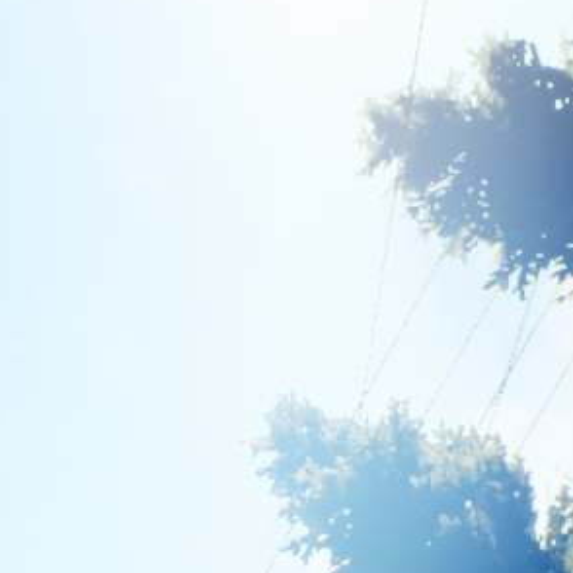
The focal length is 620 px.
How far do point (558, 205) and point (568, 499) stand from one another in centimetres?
418

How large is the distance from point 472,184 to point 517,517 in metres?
4.88

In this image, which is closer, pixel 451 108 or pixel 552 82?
pixel 552 82

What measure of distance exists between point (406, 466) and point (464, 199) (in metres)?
4.32

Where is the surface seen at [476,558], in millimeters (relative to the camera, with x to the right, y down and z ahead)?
(2395, 3404, 7335)

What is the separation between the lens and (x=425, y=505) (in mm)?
8018

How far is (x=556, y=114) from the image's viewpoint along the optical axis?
7962 millimetres

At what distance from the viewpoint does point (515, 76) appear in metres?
9.89

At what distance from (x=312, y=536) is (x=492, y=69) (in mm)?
7254

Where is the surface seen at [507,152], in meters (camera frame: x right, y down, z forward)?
(3.13, -1.78, 9.42)

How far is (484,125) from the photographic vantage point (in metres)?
9.54

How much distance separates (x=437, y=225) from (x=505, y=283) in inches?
66.5

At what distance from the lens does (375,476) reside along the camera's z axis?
8.81 m

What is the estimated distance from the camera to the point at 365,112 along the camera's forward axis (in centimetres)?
1108

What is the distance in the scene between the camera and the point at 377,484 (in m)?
8.98

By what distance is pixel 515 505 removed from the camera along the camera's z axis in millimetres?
8144

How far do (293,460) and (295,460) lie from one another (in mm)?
36

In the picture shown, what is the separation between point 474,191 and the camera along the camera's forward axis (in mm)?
9759

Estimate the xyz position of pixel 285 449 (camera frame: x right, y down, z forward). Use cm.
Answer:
(-1, 290, 1065)
